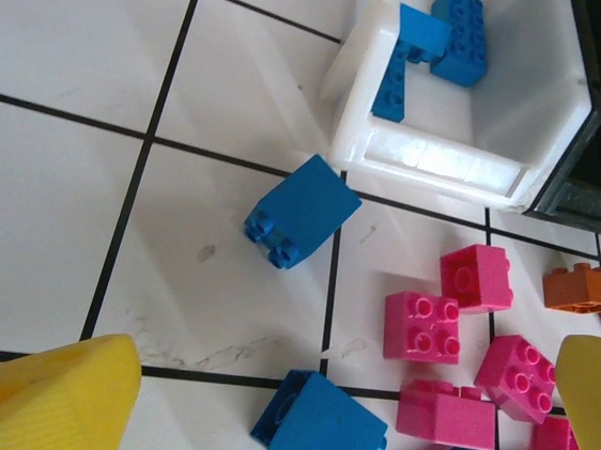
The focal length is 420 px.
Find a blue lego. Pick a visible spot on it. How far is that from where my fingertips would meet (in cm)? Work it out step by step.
Where the fingertips would meet: at (346, 356), depth ≈ 9.4 cm
Blue lego: at (293, 220), depth ≈ 18.0 cm
Ahead = object depth − fingertip depth = 18.0 − 9.4 = 8.6 cm
Right of the fingertips ≈ -2.1 cm
Down from the fingertips ≈ -2.6 cm
Distance = √(ahead² + right² + down²) = √(8.6² + (-2.1)² + (-2.6)²) = 9.2 cm
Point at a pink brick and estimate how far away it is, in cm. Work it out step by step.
Location: (421, 322)
Edges: (385, 325), (457, 329)
Size in pixels = √((457 − 385)² + (329 − 325)²) = 72 px
Actual size ≈ 3.5 cm
Distance = focal length × actual size / size in pixels = 420 × 3.5 / 72 = 20.4 cm
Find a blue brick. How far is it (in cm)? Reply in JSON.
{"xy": [462, 65], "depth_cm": 27.6}
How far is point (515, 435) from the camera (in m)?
0.223
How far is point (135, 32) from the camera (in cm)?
21.3
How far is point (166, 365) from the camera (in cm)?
17.0
